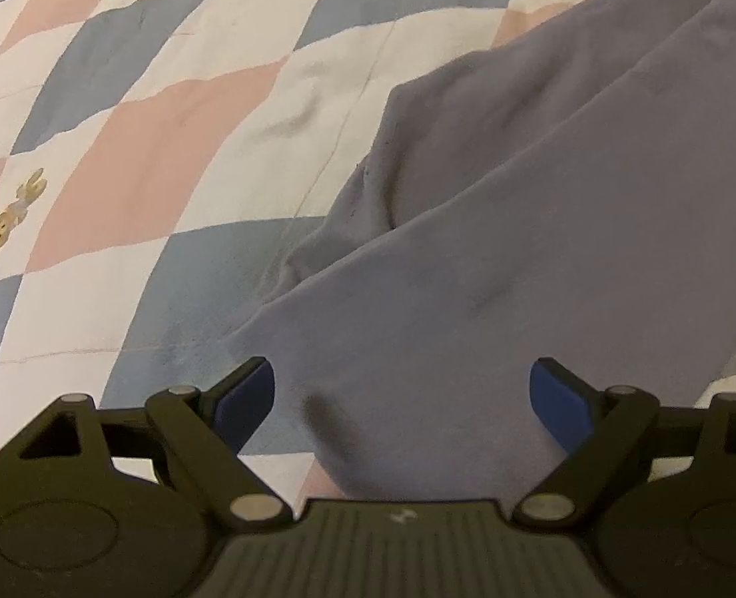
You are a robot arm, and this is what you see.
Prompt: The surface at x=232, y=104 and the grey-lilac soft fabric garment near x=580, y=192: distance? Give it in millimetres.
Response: 210 mm

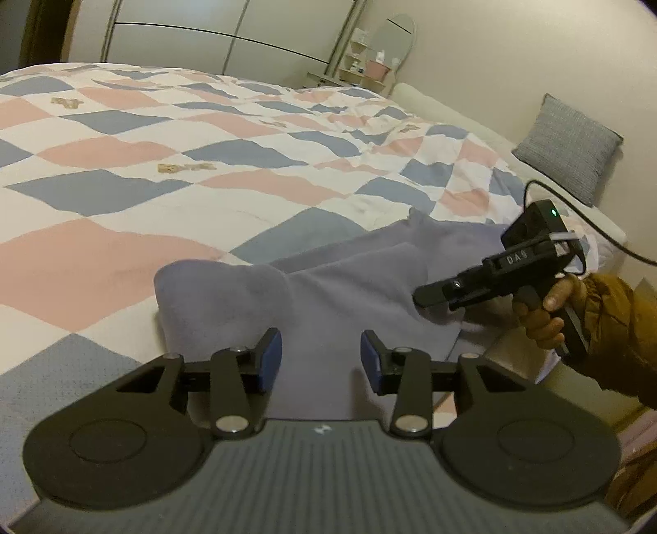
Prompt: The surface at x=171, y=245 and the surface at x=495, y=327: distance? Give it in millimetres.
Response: 330 mm

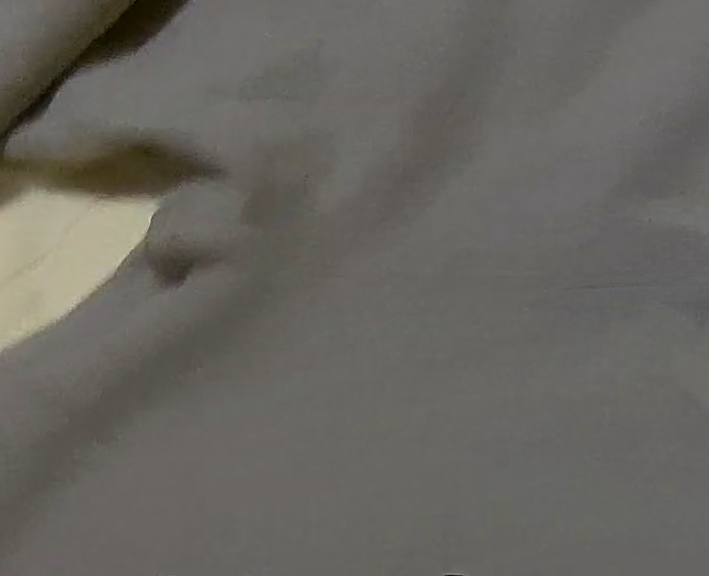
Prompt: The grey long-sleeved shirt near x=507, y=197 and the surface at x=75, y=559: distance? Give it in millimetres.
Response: 158 mm

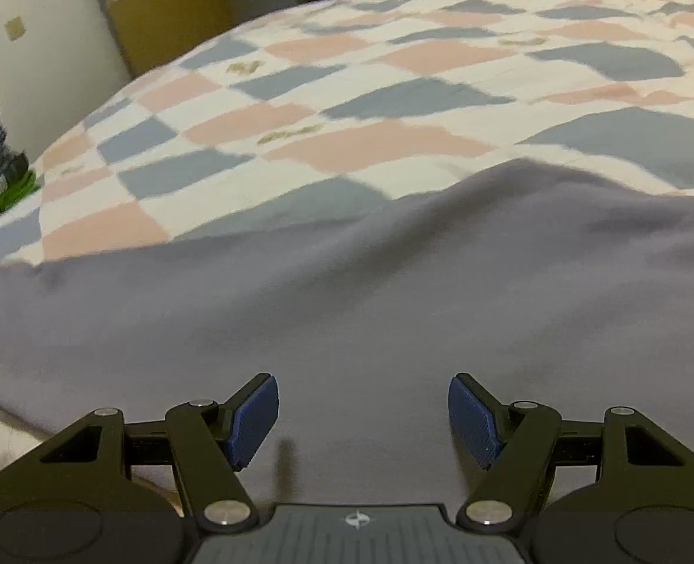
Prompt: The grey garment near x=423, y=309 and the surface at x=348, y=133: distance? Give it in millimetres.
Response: 268 mm

